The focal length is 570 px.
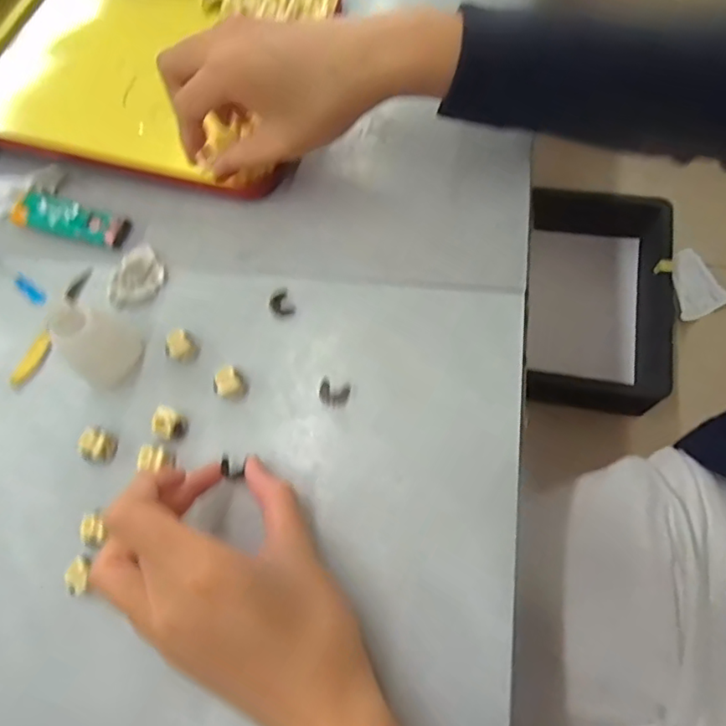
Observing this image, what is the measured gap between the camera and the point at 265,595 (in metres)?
0.222

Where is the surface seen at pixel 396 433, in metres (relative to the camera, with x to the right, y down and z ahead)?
(0.018, 0.037, 0.299)

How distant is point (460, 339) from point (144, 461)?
0.181m

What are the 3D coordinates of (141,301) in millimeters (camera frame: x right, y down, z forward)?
(-133, -37, 339)

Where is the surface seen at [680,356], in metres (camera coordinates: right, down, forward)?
(0.588, -0.012, 1.050)

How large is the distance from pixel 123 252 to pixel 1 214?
0.095 m

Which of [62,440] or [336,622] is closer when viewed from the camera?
[336,622]

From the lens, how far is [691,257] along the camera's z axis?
1.113 meters

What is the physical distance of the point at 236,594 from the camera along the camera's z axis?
0.215 metres

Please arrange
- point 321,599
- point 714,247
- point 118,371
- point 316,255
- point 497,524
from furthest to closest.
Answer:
point 714,247 → point 316,255 → point 118,371 → point 497,524 → point 321,599

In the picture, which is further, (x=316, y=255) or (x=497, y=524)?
(x=316, y=255)

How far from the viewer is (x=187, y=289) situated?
34.4cm

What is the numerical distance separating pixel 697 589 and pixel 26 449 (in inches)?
16.54

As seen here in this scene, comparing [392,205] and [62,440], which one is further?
[392,205]

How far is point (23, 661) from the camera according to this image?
10.49 inches

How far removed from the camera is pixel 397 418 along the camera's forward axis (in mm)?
302

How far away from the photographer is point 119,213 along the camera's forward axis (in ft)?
1.192

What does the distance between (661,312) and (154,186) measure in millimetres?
979

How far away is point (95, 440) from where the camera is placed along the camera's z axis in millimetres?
300

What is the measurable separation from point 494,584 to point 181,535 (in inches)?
5.65

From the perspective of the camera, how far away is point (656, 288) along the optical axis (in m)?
1.060

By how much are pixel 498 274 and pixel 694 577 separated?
241mm

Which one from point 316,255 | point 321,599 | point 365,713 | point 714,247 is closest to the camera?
point 365,713
